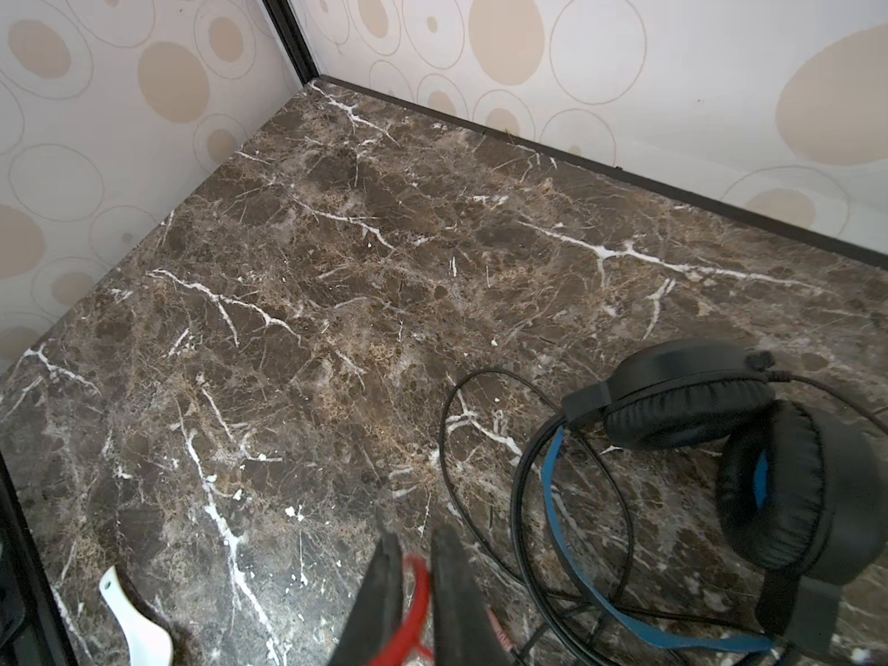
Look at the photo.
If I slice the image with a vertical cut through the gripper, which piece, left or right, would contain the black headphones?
right
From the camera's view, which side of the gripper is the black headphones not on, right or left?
left
